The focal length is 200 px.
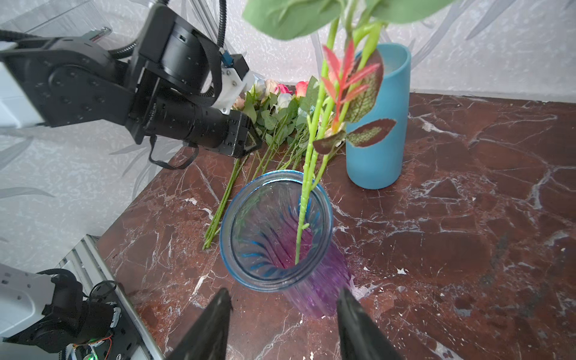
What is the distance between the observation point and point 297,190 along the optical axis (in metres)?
0.20

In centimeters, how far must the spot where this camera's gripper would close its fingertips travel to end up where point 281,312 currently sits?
28.2

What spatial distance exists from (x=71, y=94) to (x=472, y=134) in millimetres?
594

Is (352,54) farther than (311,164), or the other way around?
(311,164)

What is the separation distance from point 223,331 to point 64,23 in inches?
28.90

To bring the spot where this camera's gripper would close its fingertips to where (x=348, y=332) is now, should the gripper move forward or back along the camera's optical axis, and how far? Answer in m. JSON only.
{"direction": "back", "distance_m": 0.019}

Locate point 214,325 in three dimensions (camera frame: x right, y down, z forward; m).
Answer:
(-0.023, 0.048, 0.072)

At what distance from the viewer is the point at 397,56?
0.26 metres

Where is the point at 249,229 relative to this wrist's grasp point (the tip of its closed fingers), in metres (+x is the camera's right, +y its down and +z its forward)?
(-0.030, -0.006, 0.106)

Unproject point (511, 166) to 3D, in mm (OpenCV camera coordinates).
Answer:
(387, -24, 338)

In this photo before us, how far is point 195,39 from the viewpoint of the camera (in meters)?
0.21

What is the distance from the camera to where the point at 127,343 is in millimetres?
379

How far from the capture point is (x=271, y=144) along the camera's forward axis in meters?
0.52

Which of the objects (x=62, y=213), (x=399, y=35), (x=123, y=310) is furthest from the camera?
(x=62, y=213)

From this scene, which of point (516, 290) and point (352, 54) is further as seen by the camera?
point (516, 290)

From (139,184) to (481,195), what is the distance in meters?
0.89

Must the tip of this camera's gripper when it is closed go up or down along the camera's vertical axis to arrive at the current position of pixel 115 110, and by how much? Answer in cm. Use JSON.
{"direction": "up", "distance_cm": 11.7}

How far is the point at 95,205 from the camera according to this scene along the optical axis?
2.020 feet

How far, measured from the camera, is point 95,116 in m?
0.20

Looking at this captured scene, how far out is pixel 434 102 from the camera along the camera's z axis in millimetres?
457

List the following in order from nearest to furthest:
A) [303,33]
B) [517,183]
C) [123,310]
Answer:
[303,33]
[517,183]
[123,310]

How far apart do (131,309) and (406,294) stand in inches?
20.50

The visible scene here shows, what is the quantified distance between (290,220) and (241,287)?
9.13 inches

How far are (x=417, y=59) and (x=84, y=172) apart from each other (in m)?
0.92

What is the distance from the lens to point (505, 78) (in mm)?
417

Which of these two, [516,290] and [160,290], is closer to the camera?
[516,290]

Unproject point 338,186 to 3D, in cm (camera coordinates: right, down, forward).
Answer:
(12.1, 1.1, 42.4)
